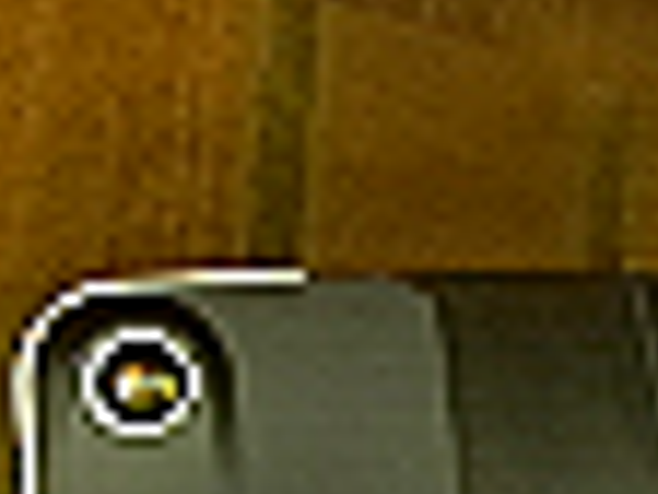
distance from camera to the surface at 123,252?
That's 0.863 m.
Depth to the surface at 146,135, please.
Depth: 0.885 m.
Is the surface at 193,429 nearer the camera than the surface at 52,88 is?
yes
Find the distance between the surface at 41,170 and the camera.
The camera is 0.855 m from the surface at 41,170.
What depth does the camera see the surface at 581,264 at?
Maybe 1.009 m.
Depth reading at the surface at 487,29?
About 1.007 m from the camera.
